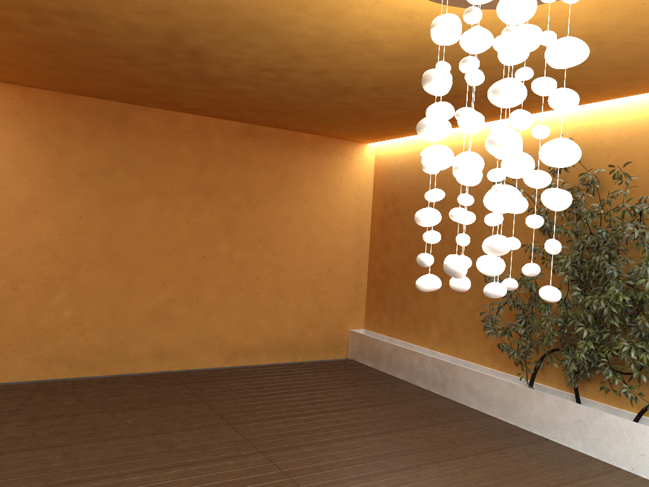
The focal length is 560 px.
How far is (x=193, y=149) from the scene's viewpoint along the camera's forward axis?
259 inches

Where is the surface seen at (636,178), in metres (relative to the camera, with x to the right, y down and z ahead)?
(2.60, -0.54, 4.69)

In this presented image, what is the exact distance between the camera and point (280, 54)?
413 centimetres

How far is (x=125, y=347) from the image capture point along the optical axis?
20.6 ft

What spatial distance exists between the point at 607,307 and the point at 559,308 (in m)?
0.45

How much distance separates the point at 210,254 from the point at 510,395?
3675mm

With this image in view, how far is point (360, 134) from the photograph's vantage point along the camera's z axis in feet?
23.5

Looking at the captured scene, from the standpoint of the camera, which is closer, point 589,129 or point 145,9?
point 145,9

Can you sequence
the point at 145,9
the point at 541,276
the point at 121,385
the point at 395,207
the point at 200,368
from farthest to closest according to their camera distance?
1. the point at 395,207
2. the point at 200,368
3. the point at 121,385
4. the point at 541,276
5. the point at 145,9

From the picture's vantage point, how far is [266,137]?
7.04 metres

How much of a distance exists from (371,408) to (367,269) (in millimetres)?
2670

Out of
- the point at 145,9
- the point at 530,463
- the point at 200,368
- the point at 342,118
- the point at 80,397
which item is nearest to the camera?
the point at 145,9

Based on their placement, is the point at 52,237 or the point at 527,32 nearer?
the point at 527,32

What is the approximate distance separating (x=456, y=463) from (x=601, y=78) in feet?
10.2

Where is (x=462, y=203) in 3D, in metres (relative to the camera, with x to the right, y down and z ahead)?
(0.66, -0.19, 2.71)

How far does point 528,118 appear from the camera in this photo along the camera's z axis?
102 inches

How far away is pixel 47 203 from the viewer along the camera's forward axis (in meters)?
5.82

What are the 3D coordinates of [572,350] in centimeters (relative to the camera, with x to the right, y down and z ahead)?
(216, 94, 490)

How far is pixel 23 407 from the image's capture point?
4.97 meters

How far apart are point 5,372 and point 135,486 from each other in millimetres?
2908

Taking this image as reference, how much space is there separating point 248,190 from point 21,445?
3764 mm

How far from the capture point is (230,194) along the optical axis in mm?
6837

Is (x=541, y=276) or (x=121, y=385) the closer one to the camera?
(x=541, y=276)
